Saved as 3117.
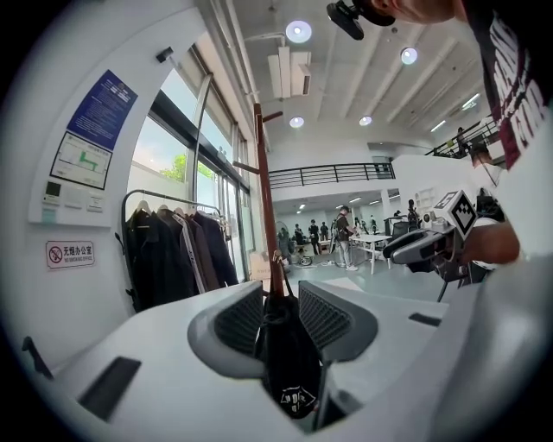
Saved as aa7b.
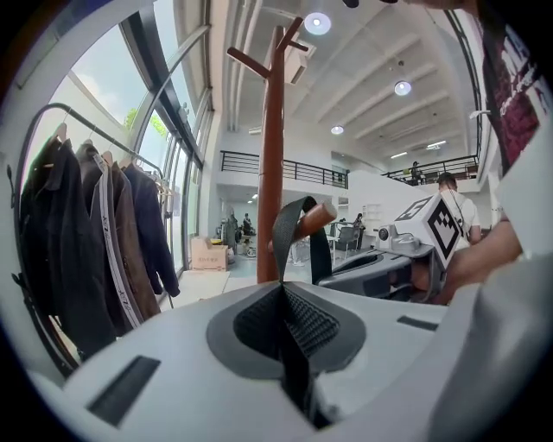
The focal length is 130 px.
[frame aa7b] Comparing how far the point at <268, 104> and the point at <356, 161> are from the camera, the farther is the point at <356, 161>.
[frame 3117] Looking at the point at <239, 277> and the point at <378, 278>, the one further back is the point at <239, 277>.
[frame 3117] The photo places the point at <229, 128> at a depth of 3.16 meters.
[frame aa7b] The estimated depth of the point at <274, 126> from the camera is 0.15 meters.
